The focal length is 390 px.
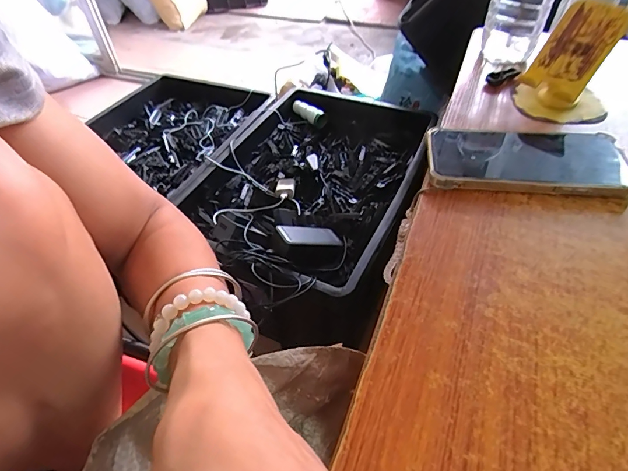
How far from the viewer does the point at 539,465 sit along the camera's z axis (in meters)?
0.203

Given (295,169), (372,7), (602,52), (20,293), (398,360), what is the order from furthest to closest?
(372,7), (295,169), (602,52), (398,360), (20,293)

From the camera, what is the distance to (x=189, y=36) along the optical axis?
224.3 cm

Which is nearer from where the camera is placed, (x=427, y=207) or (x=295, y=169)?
(x=427, y=207)

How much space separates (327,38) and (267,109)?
135.8cm

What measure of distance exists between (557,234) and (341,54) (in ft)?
4.059

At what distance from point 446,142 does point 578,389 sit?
1.446 ft

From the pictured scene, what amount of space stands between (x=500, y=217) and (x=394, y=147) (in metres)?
0.665

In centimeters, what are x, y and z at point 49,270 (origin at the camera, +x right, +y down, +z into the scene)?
(-10.0, 1.3, 14.6)

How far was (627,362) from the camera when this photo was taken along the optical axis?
23.9 cm

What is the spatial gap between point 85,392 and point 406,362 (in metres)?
0.184

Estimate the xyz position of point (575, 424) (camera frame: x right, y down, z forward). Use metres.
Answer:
(0.144, 0.104, 0.216)

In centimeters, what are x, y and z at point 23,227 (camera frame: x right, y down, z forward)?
(-10.2, -0.3, 13.5)

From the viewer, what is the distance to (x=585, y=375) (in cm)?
23.4

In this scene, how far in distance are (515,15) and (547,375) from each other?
1.418 feet

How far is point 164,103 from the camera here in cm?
113.3

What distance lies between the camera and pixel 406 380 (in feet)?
0.771

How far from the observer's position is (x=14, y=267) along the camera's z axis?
13.3cm

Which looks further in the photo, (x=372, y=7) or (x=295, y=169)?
(x=372, y=7)

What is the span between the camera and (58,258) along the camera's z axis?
149 mm

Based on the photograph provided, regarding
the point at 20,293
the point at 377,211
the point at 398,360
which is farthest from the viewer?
the point at 377,211

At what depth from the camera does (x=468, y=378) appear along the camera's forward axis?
0.234 metres

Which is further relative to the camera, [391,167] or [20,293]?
[391,167]
